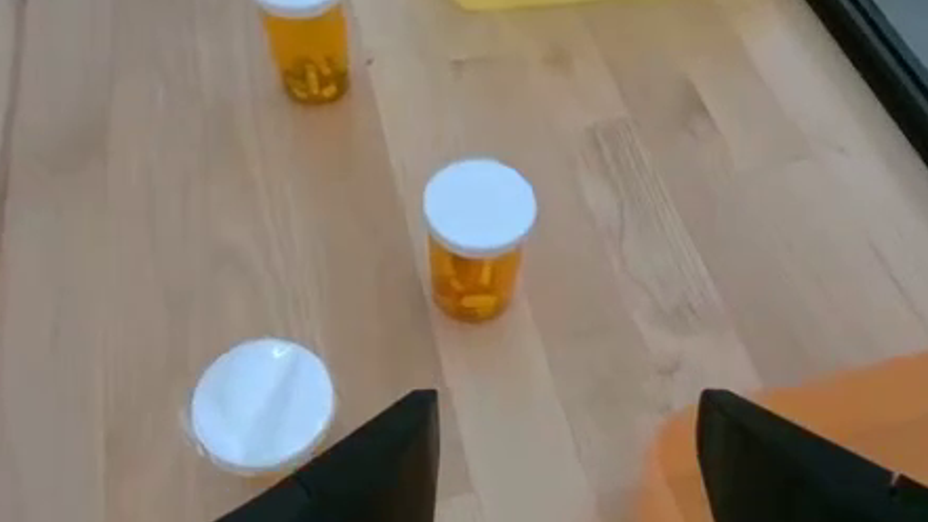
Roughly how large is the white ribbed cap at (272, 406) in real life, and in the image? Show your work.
Physical size ≈ 4.5 cm
Opposite edges: (192, 406), (333, 406)
Size in the image = 333 − 192 = 141 px
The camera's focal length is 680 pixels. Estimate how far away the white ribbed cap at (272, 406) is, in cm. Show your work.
Depth = focal length × physical size ÷ size in the image = 680 × 4.5 ÷ 141 = 21.7 cm
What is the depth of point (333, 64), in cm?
35.9
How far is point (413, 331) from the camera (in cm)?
31.1
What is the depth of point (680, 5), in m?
0.447
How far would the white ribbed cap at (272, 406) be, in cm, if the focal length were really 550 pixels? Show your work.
Depth = focal length × physical size ÷ size in the image = 550 × 4.5 ÷ 141 = 17.6 cm
